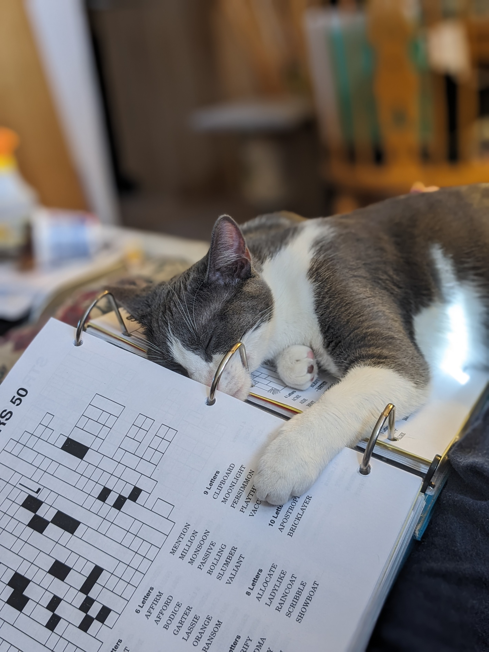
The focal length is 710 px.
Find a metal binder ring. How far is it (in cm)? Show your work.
Location: (375, 434)
Opposite edges: (360, 473), (393, 405)
Size in the image = √((393 - 360)² + (473 - 405)²) = 76 px
True size ≈ 4.6 cm
Distance = focal length · true size / size in the image = 710 · 4.6 / 76 = 43.0 cm
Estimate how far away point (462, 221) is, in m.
0.610
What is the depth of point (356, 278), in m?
0.575
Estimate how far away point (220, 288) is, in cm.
56.3
